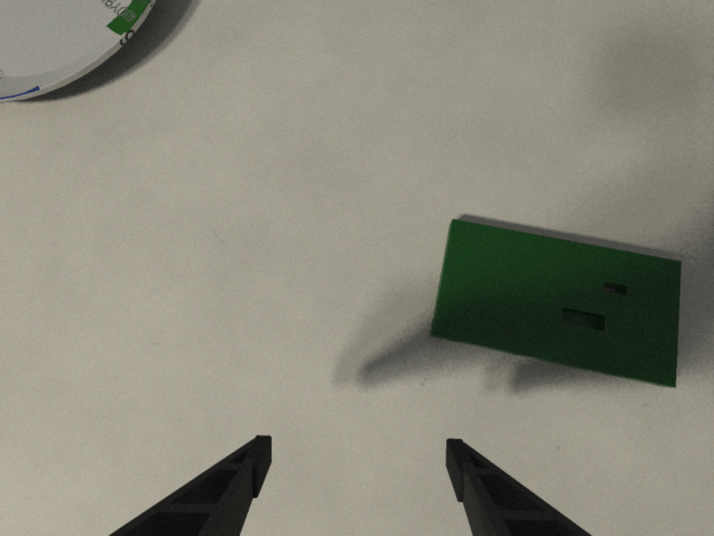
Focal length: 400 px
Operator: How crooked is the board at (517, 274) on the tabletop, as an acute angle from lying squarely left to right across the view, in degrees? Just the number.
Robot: 13
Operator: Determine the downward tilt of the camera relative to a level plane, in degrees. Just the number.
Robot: 76
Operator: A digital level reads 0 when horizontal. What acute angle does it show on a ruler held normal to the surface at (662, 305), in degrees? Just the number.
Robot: 90
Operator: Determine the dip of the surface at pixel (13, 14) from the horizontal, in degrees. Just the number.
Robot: 0
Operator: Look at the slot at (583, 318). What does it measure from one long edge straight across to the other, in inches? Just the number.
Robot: 0.3
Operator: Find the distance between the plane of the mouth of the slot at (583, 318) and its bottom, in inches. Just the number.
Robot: 0.2
